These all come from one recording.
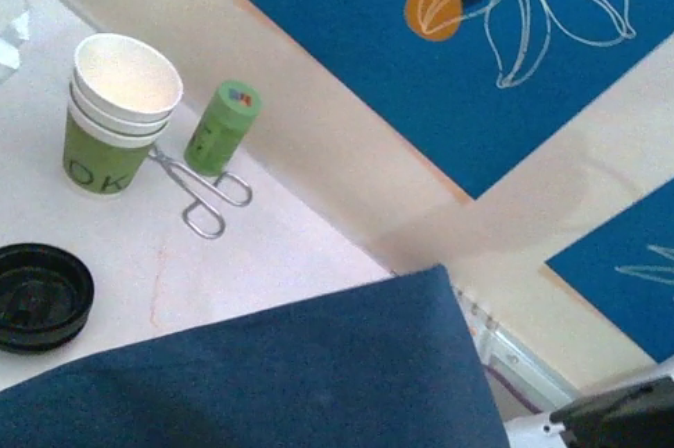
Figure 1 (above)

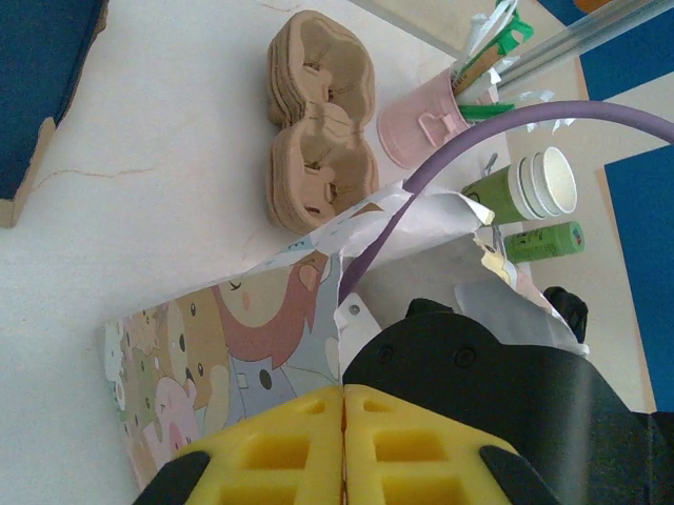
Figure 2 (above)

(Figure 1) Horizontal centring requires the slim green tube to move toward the right.
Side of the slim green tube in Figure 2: right.
